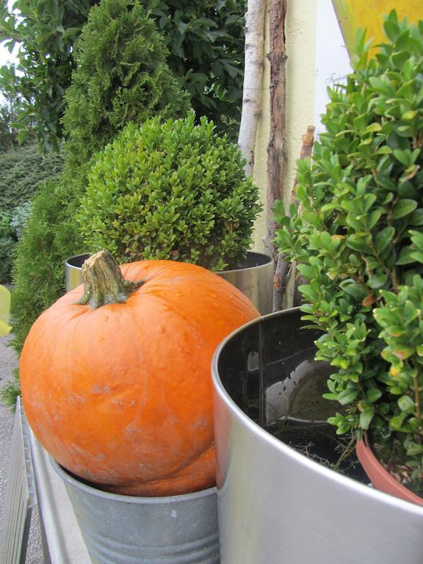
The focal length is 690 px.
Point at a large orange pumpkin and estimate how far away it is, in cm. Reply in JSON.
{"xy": [132, 374], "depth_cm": 92.0}
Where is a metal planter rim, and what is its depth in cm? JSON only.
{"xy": [121, 497], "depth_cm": 89.9}
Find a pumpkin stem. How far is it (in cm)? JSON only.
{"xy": [105, 281], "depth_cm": 100.6}
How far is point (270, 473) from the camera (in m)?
0.63
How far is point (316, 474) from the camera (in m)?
0.60
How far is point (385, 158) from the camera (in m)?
0.64
